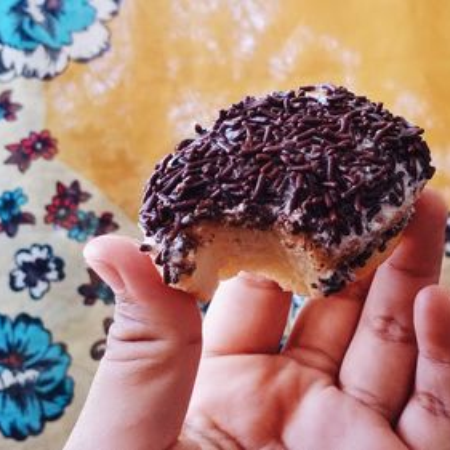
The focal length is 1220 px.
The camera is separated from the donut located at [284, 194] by 32.6 cm.
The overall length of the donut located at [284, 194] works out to 8.0 cm.
